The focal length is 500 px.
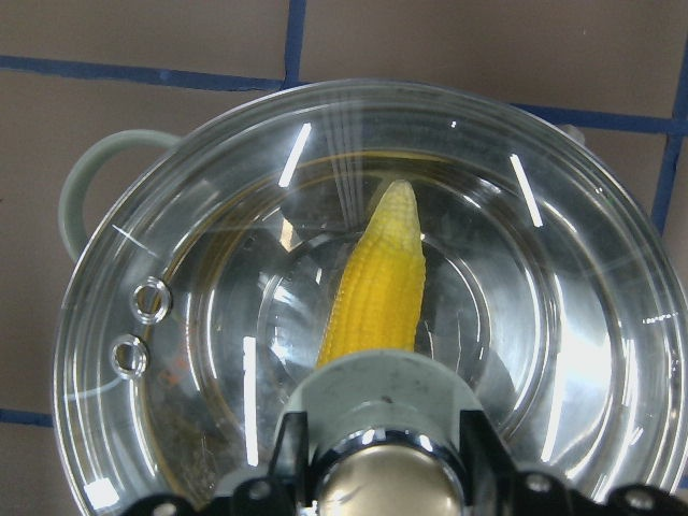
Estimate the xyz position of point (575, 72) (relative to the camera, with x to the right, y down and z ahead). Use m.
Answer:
(0.140, -0.113, 0.304)

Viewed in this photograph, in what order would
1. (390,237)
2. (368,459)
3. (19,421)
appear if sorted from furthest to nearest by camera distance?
(19,421), (390,237), (368,459)

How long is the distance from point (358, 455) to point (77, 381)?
0.125 metres

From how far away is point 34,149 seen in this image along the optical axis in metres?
0.318

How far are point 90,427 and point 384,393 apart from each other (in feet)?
0.410

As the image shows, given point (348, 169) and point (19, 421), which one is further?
point (19, 421)

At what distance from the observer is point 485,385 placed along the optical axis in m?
0.288

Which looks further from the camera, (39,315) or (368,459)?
(39,315)

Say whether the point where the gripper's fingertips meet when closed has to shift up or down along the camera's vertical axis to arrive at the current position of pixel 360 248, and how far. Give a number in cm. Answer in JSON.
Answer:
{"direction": "up", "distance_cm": 6.2}

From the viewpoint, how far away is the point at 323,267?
11.16 inches

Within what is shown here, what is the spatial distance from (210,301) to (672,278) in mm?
198

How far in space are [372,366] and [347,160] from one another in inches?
3.60

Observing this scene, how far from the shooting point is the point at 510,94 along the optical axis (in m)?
0.307

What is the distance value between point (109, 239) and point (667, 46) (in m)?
0.328

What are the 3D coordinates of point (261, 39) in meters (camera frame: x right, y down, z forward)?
(-0.051, -0.133, 0.304)

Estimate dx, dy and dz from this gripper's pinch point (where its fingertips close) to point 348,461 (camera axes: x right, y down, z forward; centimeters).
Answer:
(-1.1, -0.5, -3.0)

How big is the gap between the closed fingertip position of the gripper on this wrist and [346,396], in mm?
22

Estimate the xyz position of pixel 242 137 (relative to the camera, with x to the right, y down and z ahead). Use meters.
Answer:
(-0.039, -0.046, 0.188)

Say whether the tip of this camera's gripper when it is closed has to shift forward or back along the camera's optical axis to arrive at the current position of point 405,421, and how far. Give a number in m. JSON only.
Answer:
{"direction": "back", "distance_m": 0.023}

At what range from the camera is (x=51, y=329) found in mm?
338

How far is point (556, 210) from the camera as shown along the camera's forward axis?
20.0 cm

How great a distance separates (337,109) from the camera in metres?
0.189

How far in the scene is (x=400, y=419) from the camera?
13.8cm

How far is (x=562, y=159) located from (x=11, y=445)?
0.398 meters

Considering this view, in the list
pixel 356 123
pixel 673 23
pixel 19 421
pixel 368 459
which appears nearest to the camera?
pixel 368 459

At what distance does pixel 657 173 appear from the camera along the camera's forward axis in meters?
0.313

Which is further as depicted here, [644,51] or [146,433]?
[644,51]
